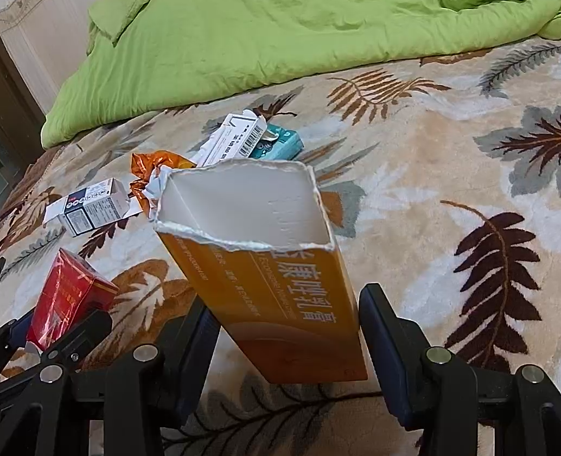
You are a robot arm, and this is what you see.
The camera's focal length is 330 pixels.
Input: What depth does the camera see the open orange carton at (x=263, y=263) at? Give it in cm. Roughly is fine.
Output: 8 cm
Input: distance from pixel (x=135, y=0) to pixel (x=225, y=293)? Give it in cm. Roughly is fine.
Output: 71 cm
Input: What distance is pixel (x=393, y=444) from the camera at? Give it in cm. Roughly is fine.
Output: 13 cm
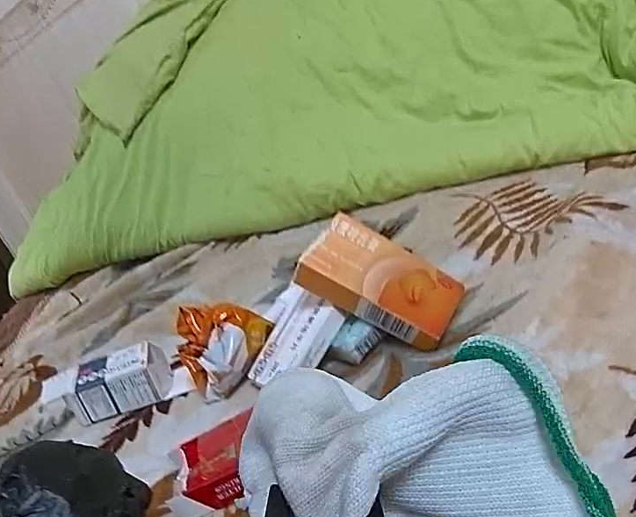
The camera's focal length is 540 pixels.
Input: What depth does the camera see the red pack at (x=216, y=463) at? Give it in cm. Roughly is fine.
Output: 29 cm
Input: distance from pixel (x=14, y=165) to the red pack at (x=216, y=463)? Give it in cm. Roughly is fine.
Output: 120 cm
Input: What distance is the green cuff at (x=549, y=418) from the camera at? Give it in cm. Roughly is fine.
Output: 11 cm
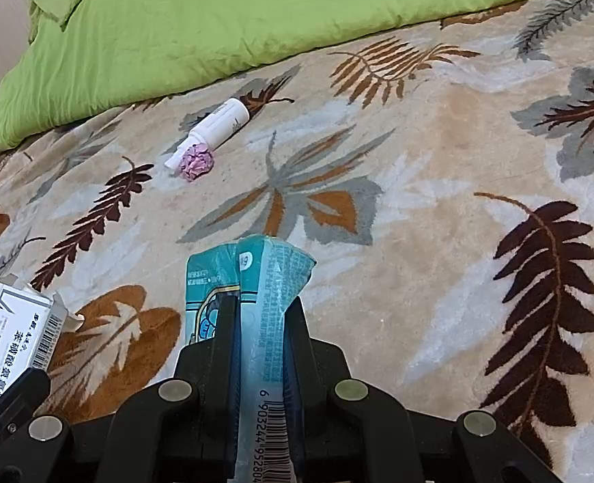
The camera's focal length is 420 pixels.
Input: What depth does the camera see the teal packet at (x=255, y=295) at? Give it in cm. Roughly is fine.
Output: 11 cm
Input: distance from the teal packet at (x=255, y=295) to pixel (x=80, y=348)? Give it in cm. Roughly is fine.
Output: 22 cm
Input: What distance is pixel (x=293, y=192) from the camera at? Give it in cm. Roughly is fine.
Output: 30 cm
